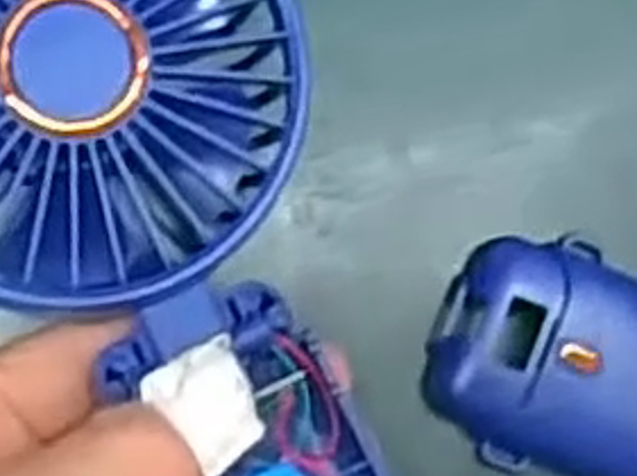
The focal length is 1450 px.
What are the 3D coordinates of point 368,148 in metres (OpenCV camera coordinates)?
(0.011, -0.019, 0.317)

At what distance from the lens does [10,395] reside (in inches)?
10.38

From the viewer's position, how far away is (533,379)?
299mm

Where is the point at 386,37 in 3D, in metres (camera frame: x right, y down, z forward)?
(0.015, -0.043, 0.318)

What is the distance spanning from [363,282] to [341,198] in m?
0.02

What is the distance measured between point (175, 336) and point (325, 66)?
0.244 ft

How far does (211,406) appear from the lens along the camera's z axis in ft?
0.84

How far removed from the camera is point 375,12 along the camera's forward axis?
1.043ft

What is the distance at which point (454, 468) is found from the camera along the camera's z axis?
0.31 meters

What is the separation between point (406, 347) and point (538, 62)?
0.07m

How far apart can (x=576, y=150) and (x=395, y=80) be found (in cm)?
4.3

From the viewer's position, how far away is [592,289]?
0.992 feet

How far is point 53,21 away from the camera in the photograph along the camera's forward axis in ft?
0.85

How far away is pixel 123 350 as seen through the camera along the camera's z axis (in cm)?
27.6

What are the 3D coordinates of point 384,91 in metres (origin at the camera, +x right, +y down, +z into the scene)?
(0.014, -0.031, 0.318)

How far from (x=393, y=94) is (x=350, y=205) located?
2.6 cm

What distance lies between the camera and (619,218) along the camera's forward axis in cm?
32.8

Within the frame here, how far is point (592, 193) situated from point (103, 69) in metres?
0.12
